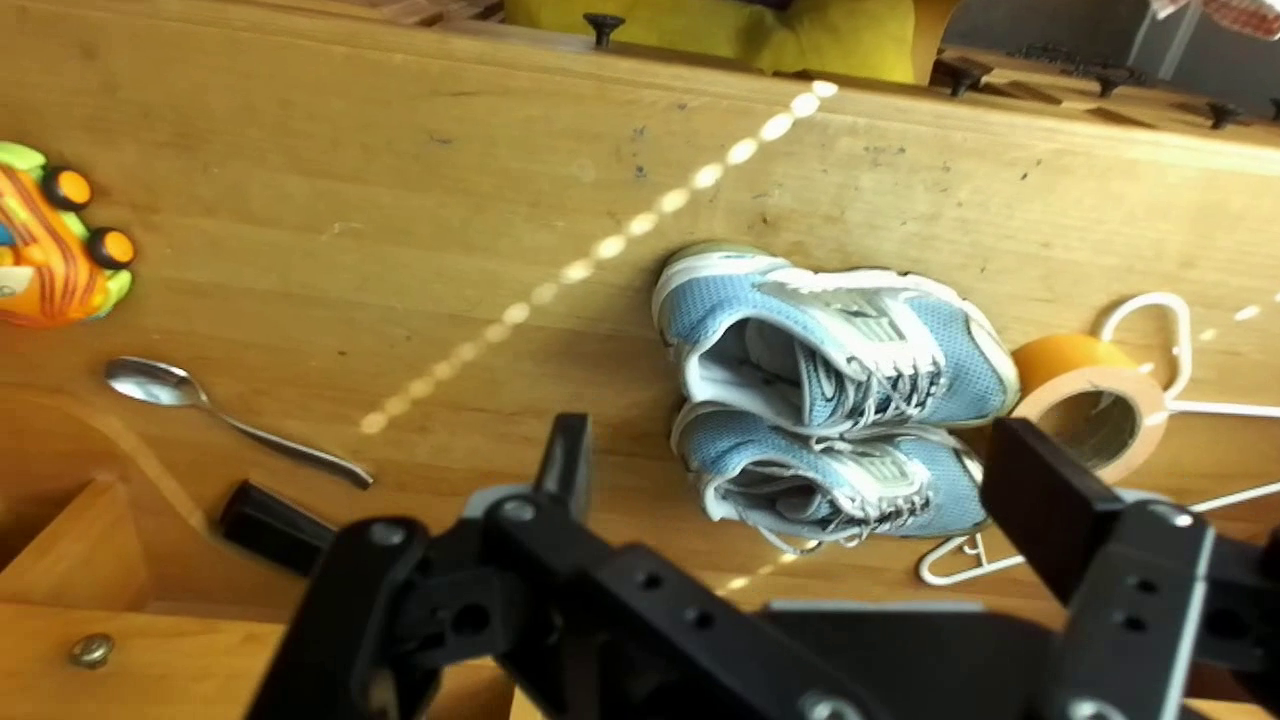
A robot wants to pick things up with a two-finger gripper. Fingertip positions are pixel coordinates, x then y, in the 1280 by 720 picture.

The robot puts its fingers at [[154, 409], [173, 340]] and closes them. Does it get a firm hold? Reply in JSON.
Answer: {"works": true}

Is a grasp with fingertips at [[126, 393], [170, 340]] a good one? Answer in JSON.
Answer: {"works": true}

